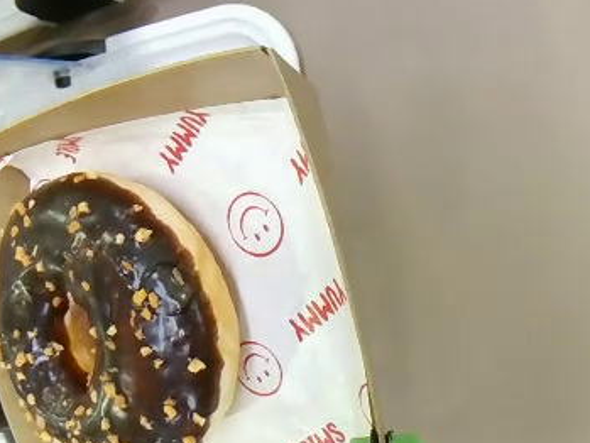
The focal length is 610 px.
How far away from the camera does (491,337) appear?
414 millimetres

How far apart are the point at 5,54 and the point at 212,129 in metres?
0.292

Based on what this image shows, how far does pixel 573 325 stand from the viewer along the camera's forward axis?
40.9 cm

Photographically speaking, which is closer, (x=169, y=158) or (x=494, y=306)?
(x=169, y=158)

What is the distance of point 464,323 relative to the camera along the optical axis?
1.358ft

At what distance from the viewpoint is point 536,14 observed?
38.5cm

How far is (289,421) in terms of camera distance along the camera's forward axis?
20.6 cm

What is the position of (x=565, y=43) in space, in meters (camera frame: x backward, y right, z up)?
(-0.385, 0.183, 0.128)

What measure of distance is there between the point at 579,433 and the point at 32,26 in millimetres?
505

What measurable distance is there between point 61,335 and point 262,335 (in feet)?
0.228

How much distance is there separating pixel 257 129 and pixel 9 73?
0.977ft

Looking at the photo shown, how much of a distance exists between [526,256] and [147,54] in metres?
0.290

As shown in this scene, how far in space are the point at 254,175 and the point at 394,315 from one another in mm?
250

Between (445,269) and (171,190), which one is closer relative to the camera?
(171,190)

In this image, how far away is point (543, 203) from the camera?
0.401 m

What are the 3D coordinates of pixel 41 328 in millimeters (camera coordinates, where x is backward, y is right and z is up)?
(-196, -87, -35)

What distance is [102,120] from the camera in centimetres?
20.7

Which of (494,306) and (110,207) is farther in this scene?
(494,306)

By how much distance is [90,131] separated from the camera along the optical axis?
21.4cm

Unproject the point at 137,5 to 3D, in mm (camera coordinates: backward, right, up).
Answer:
(-398, -108, 150)

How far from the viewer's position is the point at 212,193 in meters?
0.198
